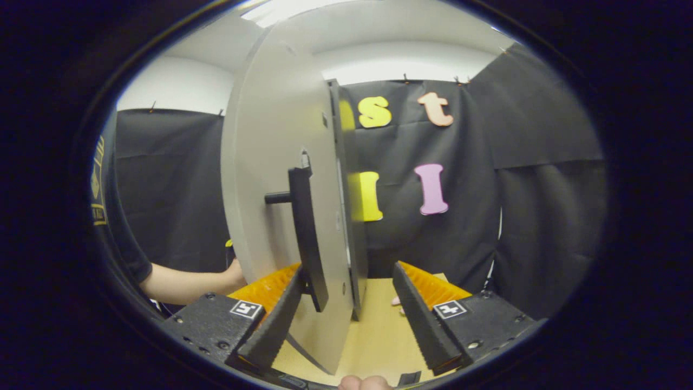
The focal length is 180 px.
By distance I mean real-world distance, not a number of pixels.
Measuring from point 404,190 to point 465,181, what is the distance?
0.965ft

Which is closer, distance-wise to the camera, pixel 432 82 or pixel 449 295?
pixel 449 295

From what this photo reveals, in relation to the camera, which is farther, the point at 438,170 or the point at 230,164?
the point at 438,170

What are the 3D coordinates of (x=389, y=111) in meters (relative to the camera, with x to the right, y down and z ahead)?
(0.209, -0.498, 0.751)

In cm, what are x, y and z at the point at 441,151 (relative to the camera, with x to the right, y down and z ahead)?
(42.3, -24.6, 67.5)

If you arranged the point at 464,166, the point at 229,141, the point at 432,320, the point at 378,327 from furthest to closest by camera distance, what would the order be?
the point at 464,166
the point at 378,327
the point at 229,141
the point at 432,320

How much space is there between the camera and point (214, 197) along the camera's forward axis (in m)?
0.771

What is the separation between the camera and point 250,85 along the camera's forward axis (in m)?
0.106

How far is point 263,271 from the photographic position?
0.118m

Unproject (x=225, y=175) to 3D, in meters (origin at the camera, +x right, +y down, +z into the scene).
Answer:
(-0.089, -0.020, 0.103)

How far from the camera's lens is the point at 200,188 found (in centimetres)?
74.0

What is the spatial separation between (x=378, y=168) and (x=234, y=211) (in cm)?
72.7

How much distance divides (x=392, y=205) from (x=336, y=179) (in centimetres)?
43.0

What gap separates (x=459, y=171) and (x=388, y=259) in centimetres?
56.8

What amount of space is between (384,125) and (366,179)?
0.317m

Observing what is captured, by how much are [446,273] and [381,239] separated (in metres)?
0.395

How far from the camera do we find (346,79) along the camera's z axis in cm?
82.3

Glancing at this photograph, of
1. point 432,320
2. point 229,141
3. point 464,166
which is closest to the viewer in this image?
point 432,320

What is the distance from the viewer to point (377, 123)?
77.6 cm

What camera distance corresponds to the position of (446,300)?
2.90 inches

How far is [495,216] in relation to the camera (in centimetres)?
59.3

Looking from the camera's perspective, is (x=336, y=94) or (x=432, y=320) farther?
(x=336, y=94)

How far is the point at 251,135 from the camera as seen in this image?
4.72 inches
